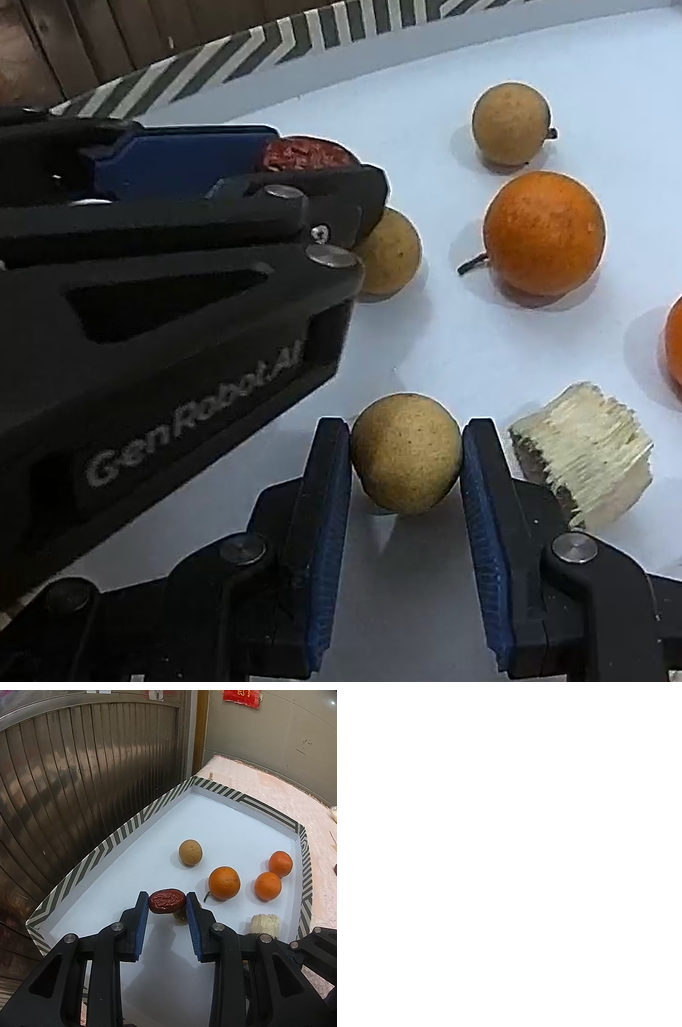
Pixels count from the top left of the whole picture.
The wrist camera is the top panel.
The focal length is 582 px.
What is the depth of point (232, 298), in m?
0.064
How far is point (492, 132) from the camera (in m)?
0.174
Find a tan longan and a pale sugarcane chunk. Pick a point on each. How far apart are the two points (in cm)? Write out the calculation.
Tan longan: at (407, 452), depth ≈ 10.8 cm
Pale sugarcane chunk: at (584, 466), depth ≈ 10.2 cm
Difference in the image plane ≈ 3.3 cm
Depth difference = 10.8 - 10.2 = 0.6 cm
Straight-line distance = √(difference in the image plane² + depth difference²) = √(3.3² + 0.6²) = 3.4 cm
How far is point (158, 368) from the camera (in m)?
0.049
